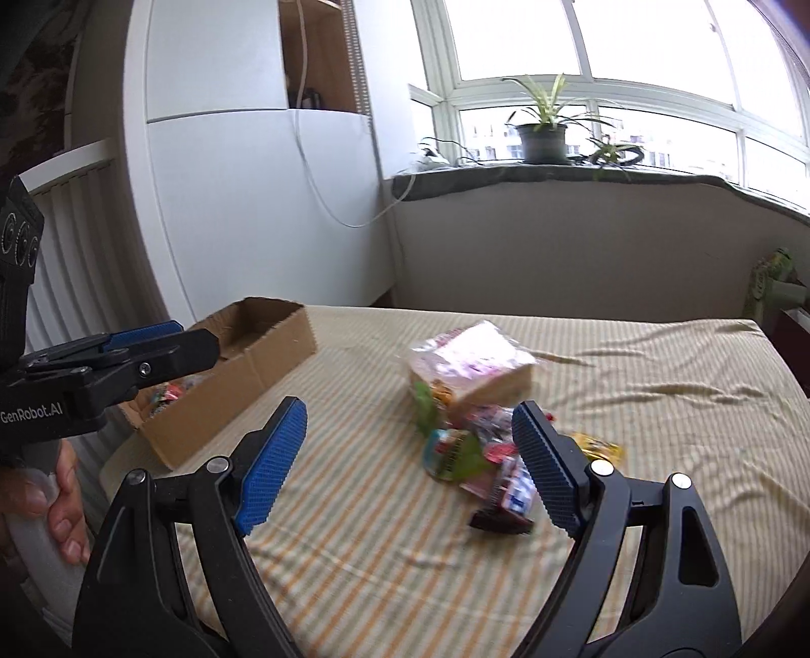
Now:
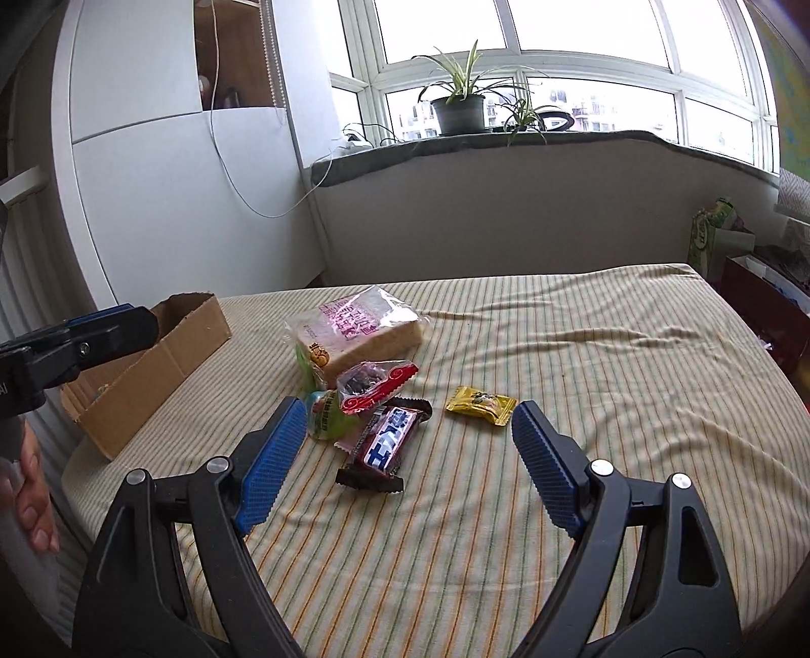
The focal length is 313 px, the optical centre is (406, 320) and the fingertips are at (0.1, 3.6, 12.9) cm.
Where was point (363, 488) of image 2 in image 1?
[493, 530]
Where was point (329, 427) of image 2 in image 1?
[455, 469]
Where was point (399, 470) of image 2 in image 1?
[531, 514]
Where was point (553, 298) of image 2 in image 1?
[644, 348]
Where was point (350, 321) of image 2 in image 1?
[469, 358]
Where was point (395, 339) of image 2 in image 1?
[512, 380]
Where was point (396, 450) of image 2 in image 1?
[533, 496]
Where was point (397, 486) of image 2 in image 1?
[527, 528]
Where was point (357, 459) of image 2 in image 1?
[498, 505]
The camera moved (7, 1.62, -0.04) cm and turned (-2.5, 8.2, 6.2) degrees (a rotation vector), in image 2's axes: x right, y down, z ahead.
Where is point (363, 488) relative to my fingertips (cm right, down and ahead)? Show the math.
In image 1: (493, 530)
Lens distortion: too large to triangulate
Depth by eye ≈ 16.3 cm
Right of the camera ≈ -2.5 cm
Down from the camera ≈ 9.9 cm
Offset = (right, down, depth) − fingertips = (-2.5, 9.9, 16.3) − (0.1, 3.6, 12.9) = (-2.6, 6.3, 3.4) cm
Is that point where the fingertips would close? no
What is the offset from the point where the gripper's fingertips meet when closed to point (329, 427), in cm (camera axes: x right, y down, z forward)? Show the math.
In image 1: (455, 469)
Lens distortion: too large to triangulate
Depth by eye ≈ 20.6 cm
Right of the camera ≈ -5.4 cm
Down from the camera ≈ 7.6 cm
Offset = (right, down, depth) − fingertips = (-5.4, 7.6, 20.6) − (0.1, 3.6, 12.9) = (-5.5, 4.0, 7.7) cm
Is that point where the fingertips would close? no
